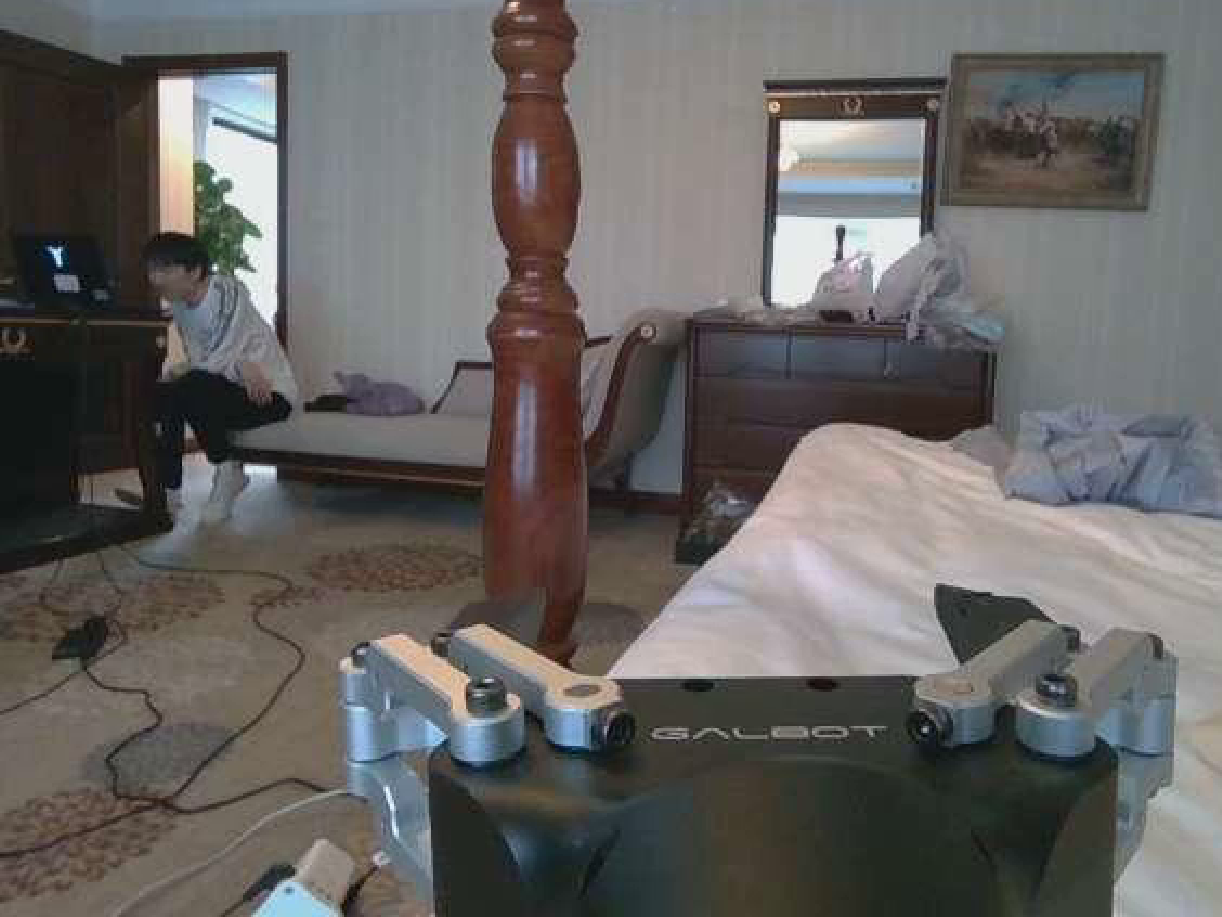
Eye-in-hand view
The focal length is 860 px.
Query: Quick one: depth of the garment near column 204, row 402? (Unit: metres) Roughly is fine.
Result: 3.3 metres
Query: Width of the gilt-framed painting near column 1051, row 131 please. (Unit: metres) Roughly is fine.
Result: 0.8 metres
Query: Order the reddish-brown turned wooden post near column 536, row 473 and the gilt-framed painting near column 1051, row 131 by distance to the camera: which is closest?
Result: the reddish-brown turned wooden post
